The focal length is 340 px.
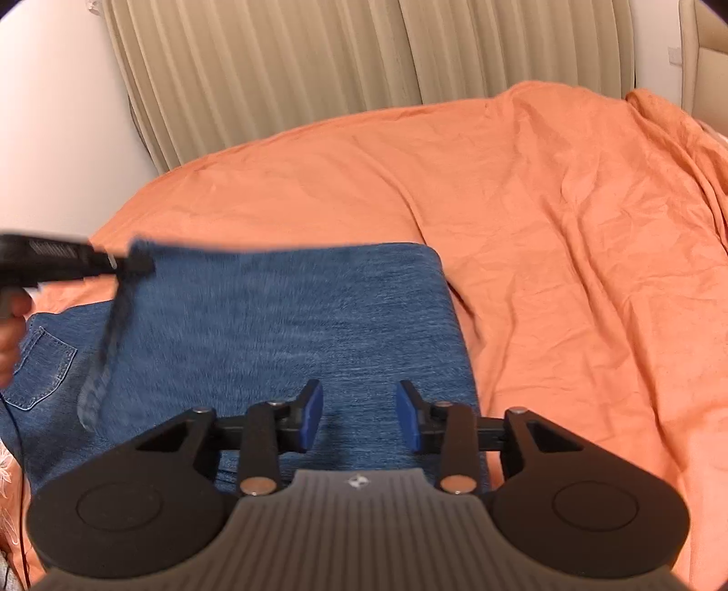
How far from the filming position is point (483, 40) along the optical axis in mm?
1009

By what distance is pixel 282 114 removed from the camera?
126.8 cm

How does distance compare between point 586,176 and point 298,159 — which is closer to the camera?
point 586,176

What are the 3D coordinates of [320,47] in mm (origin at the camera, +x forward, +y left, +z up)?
(1071, 192, 1045)

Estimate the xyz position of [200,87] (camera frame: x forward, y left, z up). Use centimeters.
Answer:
(116.1, 75.1, 98.9)

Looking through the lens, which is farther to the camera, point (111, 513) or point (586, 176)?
point (586, 176)

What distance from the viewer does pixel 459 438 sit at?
0.247 feet

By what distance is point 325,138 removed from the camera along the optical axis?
0.703 metres

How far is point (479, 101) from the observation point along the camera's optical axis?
675 millimetres

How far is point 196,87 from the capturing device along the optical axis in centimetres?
116.0

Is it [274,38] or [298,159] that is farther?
[274,38]

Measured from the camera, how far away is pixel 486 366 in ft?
0.678

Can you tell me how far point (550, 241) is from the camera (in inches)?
11.47

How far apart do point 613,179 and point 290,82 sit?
1.306 m

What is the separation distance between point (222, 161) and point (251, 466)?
932 millimetres

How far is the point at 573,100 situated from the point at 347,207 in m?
0.531

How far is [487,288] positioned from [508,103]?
556 mm
